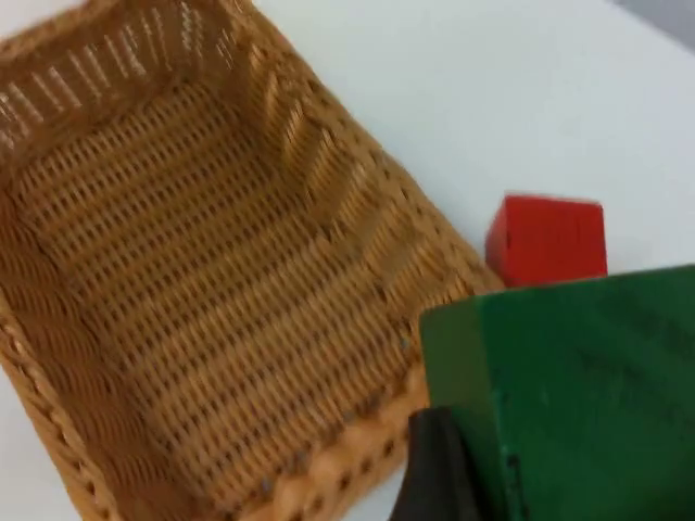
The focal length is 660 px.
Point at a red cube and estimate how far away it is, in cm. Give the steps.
Position in the image: (545, 240)
Endpoints: (485, 241), (604, 234)
Size in pixels = √((604 - 485)² + (241 - 234)²) = 119 px
True size ≈ 6.1 cm
Distance = focal length × true size / size in pixels = 660 × 6.1 / 119 = 33.8 cm
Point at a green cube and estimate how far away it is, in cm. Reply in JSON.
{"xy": [570, 384], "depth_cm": 8.6}
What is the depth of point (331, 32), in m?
0.443
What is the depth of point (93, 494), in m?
0.261
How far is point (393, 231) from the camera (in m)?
0.328
